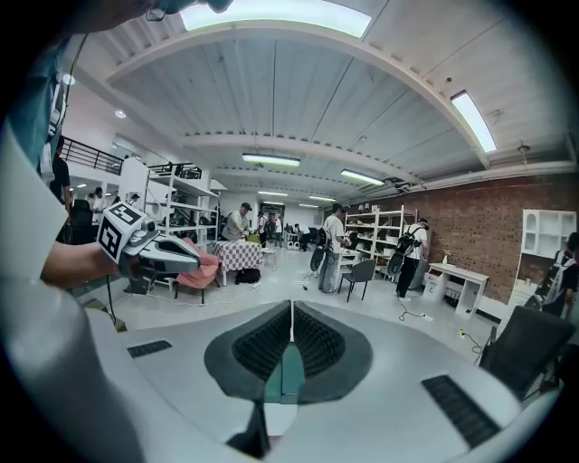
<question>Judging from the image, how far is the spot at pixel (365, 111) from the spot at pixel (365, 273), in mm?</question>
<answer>3529 millimetres.</answer>
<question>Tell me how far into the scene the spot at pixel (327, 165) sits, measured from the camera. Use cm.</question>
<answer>500.8 centimetres.</answer>
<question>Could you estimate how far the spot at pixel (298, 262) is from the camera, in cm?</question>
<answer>635.5 centimetres.</answer>
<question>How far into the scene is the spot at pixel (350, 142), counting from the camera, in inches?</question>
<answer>128.1 inches.</answer>
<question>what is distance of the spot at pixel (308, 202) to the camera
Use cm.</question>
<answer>802.4 centimetres.</answer>
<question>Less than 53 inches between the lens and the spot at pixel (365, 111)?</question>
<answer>Nope.</answer>
